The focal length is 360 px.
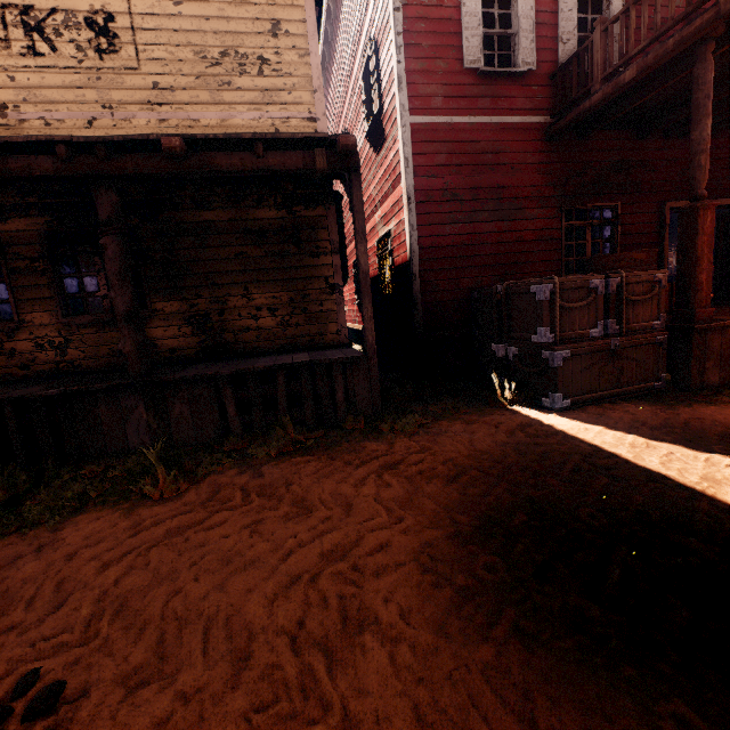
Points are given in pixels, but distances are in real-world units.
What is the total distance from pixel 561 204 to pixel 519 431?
5.69 meters

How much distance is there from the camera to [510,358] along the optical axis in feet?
18.9

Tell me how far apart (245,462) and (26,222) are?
5.46m

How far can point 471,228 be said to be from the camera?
24.0 ft

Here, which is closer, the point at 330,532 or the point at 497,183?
the point at 330,532

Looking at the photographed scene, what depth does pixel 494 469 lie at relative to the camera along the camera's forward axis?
3.53 meters

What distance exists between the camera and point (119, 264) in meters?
4.50

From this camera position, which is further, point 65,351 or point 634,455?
point 65,351

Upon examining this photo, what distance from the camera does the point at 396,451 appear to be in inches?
164

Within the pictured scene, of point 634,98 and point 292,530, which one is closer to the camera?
point 292,530

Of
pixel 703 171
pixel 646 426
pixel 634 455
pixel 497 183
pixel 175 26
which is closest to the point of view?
pixel 634 455

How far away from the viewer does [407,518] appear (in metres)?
2.81

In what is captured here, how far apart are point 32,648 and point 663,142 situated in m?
11.9

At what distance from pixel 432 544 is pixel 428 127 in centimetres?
723

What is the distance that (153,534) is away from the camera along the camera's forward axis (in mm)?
2963

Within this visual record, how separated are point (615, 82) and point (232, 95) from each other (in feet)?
20.2

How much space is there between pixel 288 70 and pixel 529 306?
18.5 feet

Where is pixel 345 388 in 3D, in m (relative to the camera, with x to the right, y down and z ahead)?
(-0.29, 0.34, 5.23)

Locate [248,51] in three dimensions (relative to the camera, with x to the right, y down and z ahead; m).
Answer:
(-1.95, -5.21, 6.07)

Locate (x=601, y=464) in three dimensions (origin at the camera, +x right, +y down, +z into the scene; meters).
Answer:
(2.23, 0.94, 3.44)

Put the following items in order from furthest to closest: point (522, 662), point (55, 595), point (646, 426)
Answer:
point (646, 426) > point (55, 595) > point (522, 662)

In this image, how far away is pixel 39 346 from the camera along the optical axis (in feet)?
19.9

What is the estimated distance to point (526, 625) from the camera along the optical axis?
1.85 m
